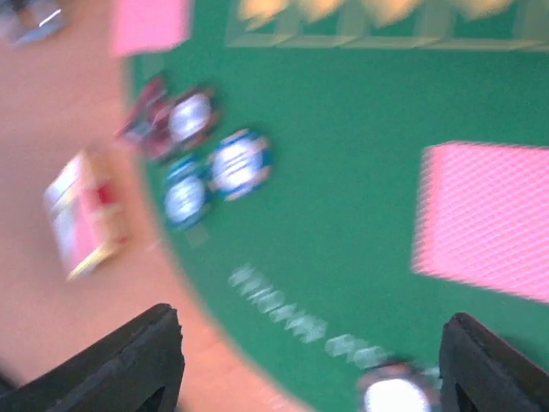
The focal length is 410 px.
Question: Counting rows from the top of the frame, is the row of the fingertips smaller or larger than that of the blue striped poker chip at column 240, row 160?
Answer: larger

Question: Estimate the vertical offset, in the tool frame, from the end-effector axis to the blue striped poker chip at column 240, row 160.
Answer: down 0.026 metres

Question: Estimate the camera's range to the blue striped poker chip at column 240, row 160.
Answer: about 0.259 metres

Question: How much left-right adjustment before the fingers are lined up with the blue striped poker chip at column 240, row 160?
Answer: left 0.048 metres

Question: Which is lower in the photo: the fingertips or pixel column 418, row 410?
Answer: pixel column 418, row 410

